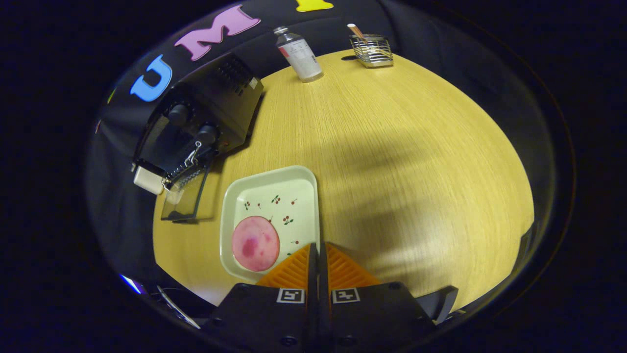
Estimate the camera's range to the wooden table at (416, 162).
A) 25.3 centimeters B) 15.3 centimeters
B) 15.3 centimeters
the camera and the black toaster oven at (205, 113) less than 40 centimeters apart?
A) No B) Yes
B) Yes
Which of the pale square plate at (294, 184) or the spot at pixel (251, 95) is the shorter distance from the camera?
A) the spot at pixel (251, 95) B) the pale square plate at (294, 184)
B) the pale square plate at (294, 184)
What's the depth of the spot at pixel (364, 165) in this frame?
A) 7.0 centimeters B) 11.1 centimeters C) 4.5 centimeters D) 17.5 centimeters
D) 17.5 centimeters
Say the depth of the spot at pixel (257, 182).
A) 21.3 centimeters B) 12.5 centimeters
A) 21.3 centimeters
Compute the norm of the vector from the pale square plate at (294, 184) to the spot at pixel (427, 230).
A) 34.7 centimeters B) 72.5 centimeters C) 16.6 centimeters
C) 16.6 centimeters
